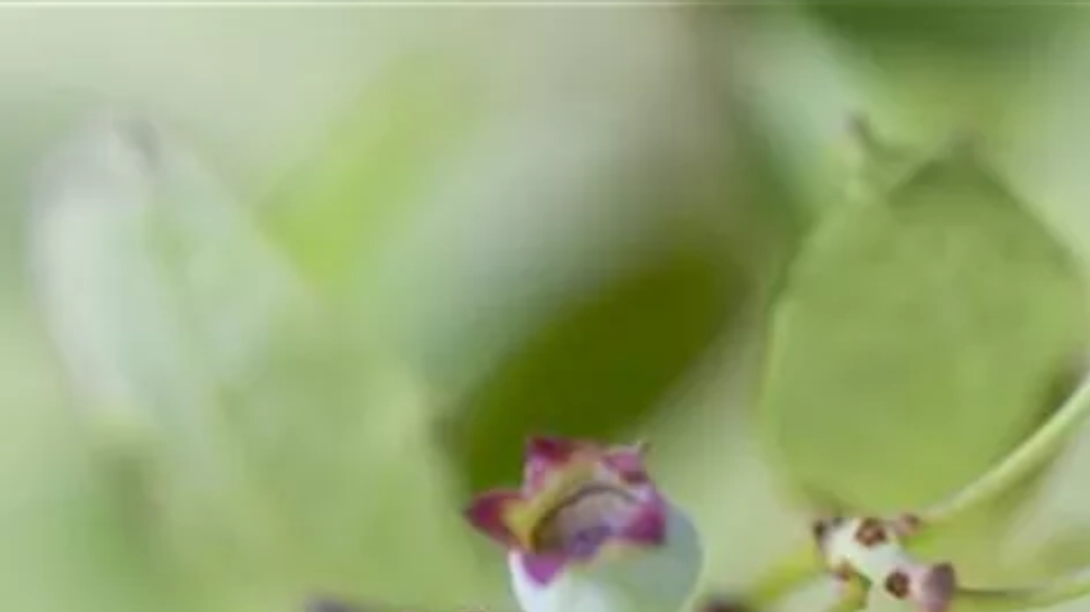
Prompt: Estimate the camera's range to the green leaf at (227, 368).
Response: 22.9 cm

